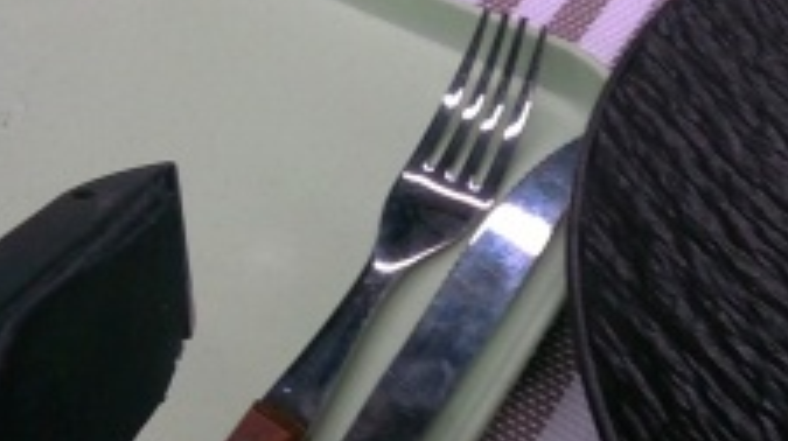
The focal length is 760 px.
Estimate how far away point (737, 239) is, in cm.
15.4
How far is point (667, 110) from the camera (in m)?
0.17
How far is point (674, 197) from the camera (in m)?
0.16
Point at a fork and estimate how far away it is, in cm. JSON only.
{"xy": [446, 183], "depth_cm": 18.3}
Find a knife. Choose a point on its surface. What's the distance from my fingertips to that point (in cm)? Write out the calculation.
Where the fingertips would meet: pixel (546, 182), depth ≈ 11.2 cm
Knife: pixel (509, 239), depth ≈ 16.9 cm
Forward = object depth − fingertip depth = 16.9 − 11.2 = 5.7 cm
Right of the fingertips ≈ -0.4 cm
Down from the fingertips ≈ 1.6 cm
Total distance = √(forward² + right² + down²) = √(5.7² + (-0.4)² + 1.6²) = 5.9 cm
